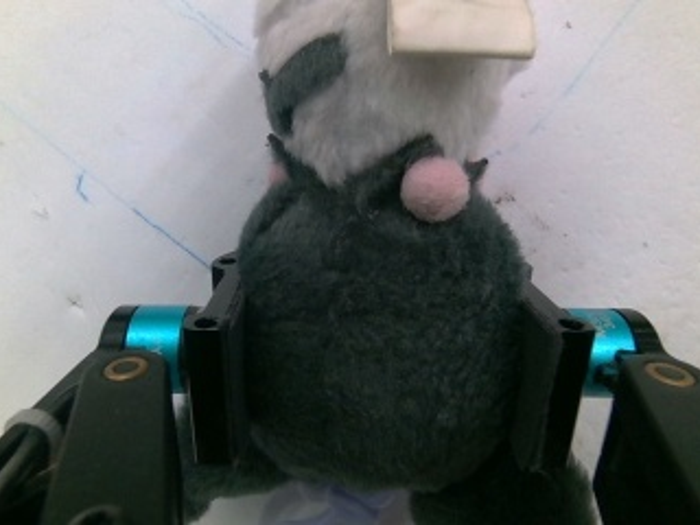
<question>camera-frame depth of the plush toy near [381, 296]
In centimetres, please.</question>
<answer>7.7 centimetres</answer>
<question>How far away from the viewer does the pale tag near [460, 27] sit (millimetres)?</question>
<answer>67 millimetres</answer>
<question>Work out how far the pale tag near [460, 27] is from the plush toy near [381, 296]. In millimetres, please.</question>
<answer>41 millimetres</answer>
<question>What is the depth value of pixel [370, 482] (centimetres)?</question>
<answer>8.0 centimetres</answer>
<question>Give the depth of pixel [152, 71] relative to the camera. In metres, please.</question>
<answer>0.133 metres</answer>
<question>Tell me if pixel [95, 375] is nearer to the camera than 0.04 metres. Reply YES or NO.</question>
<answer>NO</answer>
